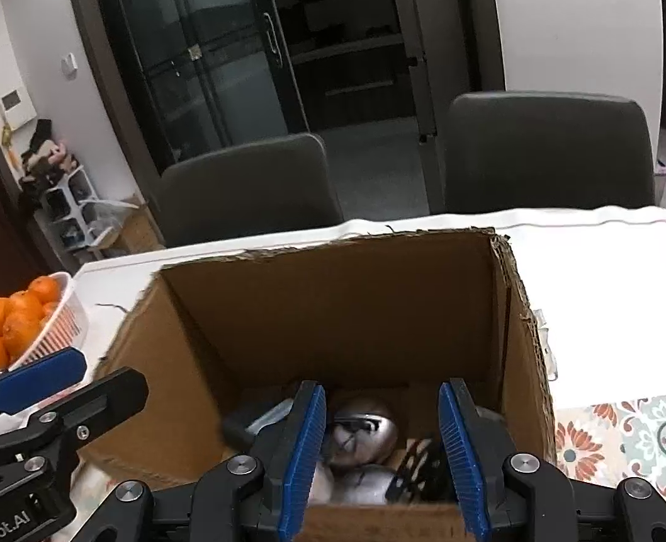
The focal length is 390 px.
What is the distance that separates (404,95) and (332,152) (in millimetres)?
777

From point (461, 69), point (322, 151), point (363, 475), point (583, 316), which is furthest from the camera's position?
point (461, 69)

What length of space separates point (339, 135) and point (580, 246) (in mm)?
2950

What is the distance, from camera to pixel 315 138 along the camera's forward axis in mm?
572

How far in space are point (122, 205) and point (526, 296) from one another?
1.814 metres

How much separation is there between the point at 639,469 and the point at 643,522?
23.1cm

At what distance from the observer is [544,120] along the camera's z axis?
0.540 m

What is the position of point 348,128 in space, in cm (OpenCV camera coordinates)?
(11.0, -121.8, 316.3)

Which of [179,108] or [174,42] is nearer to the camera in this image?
[174,42]

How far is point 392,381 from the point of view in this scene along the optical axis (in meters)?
0.300

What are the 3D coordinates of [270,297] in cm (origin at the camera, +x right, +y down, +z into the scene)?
(-4.2, 1.7, 25.9)

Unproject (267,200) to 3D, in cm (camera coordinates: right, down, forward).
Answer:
(-10.8, -11.6, 62.4)

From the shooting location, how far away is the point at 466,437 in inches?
3.20

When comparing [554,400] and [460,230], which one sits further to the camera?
[554,400]

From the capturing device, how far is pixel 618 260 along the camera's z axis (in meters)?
0.344

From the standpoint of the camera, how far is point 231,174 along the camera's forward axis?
2.096 ft

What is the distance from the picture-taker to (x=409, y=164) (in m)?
2.286

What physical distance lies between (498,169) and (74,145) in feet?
6.138

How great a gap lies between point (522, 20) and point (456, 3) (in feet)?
0.955

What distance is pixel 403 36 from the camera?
1236 mm

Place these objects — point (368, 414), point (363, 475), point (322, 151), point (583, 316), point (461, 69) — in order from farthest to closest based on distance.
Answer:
point (461, 69)
point (322, 151)
point (583, 316)
point (368, 414)
point (363, 475)

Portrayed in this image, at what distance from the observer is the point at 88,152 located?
154.0cm

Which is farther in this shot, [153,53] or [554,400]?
[153,53]
